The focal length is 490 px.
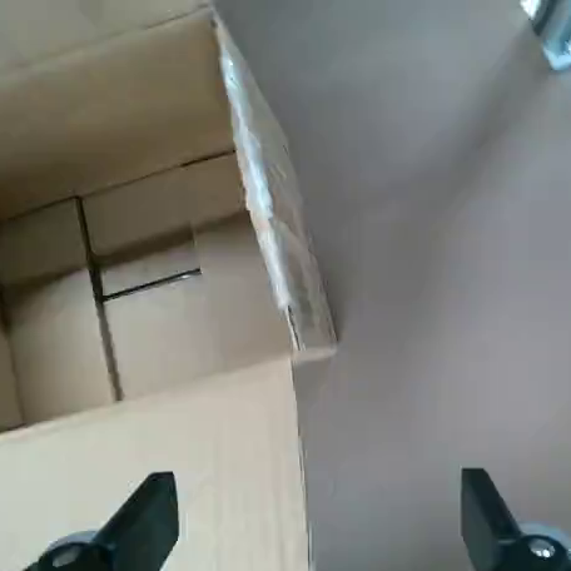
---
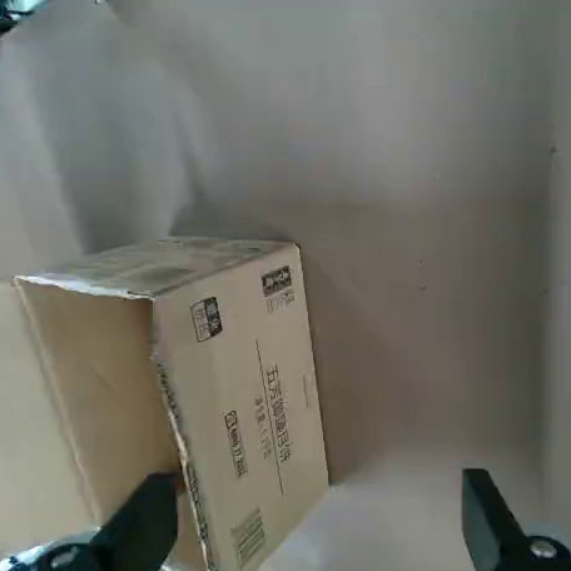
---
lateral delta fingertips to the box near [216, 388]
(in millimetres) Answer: left 119 mm
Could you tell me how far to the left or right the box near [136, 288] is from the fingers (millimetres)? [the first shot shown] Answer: left 211 mm
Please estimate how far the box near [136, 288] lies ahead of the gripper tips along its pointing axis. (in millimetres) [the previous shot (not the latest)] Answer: 346 mm
